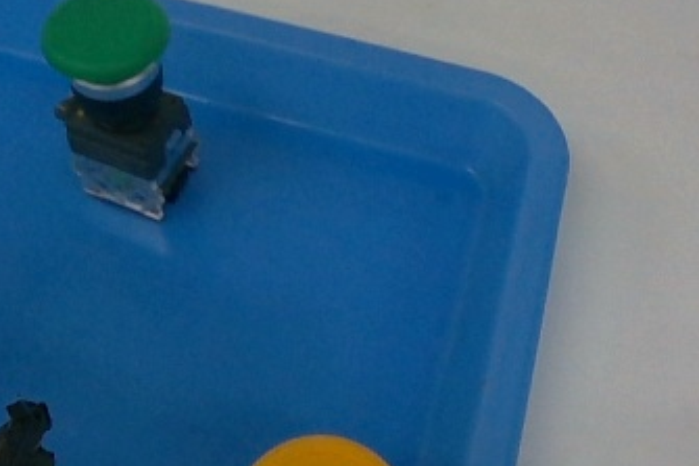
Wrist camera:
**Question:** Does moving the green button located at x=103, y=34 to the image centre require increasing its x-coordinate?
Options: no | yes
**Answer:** yes

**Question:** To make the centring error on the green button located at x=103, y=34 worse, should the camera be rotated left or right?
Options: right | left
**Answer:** right

